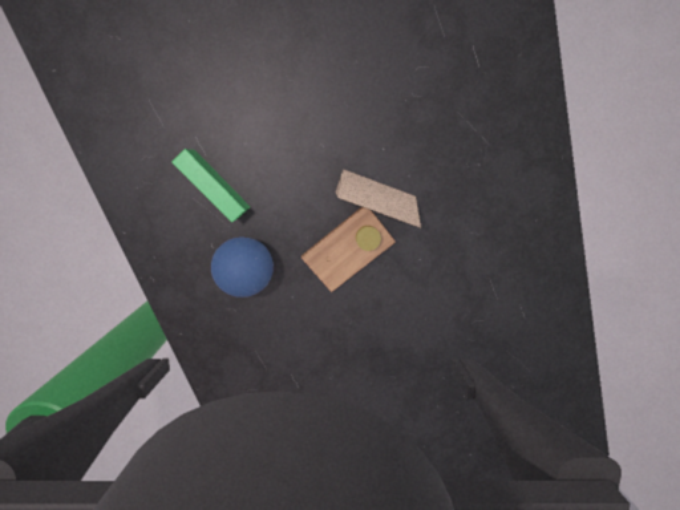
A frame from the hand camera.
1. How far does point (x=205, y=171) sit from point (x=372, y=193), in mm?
178
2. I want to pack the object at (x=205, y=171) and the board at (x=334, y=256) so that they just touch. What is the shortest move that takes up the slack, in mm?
83
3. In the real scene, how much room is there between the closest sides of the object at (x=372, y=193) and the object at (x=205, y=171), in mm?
100
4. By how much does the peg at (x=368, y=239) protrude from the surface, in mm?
11
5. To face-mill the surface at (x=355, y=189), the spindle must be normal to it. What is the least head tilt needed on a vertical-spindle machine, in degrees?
66
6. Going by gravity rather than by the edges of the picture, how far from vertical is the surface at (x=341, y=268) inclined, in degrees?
90
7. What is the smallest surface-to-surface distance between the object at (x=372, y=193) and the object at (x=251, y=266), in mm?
99
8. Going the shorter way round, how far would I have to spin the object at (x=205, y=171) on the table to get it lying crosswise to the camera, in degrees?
48
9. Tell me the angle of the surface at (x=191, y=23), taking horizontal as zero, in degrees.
0
